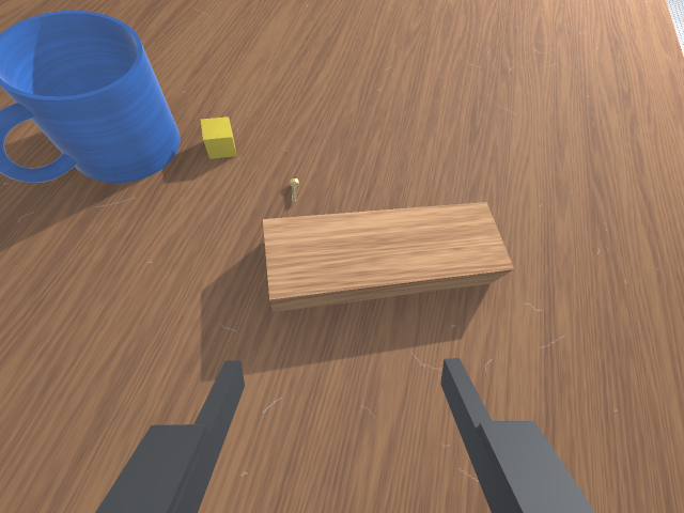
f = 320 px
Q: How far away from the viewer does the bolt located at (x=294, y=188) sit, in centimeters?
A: 27 cm.
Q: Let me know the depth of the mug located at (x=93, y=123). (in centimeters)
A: 21 cm.
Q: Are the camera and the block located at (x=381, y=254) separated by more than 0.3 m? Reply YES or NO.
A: NO.
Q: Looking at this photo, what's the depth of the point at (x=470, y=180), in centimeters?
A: 31 cm.
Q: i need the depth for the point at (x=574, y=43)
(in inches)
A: 17 in.
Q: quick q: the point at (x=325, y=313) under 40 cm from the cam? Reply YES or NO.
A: YES.
